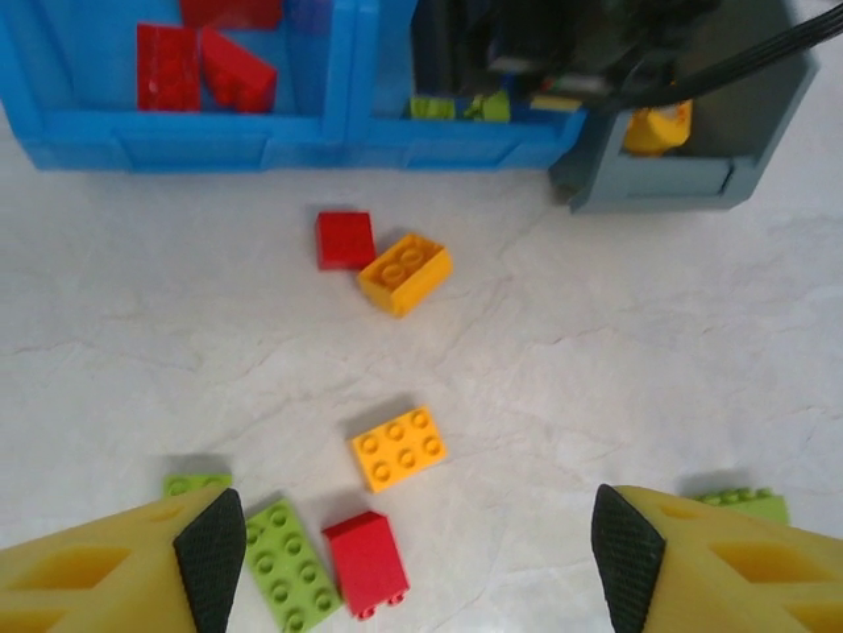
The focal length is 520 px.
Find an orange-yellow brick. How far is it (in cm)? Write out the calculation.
Position in the image: (405, 445)
Endpoints: (361, 467), (438, 430)
Size in the image = √((438 - 361)² + (467 - 430)²) = 85 px
Physical size ≈ 4.8 cm
Distance = focal length · physical size / size in the image = 520 · 4.8 / 85 = 29.4 cm
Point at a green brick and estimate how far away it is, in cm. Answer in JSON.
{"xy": [297, 587], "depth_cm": 26.1}
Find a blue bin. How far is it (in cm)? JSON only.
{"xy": [69, 65], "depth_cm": 29.0}
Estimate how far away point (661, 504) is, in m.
0.079
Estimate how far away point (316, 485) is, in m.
0.286
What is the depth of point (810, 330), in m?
0.443
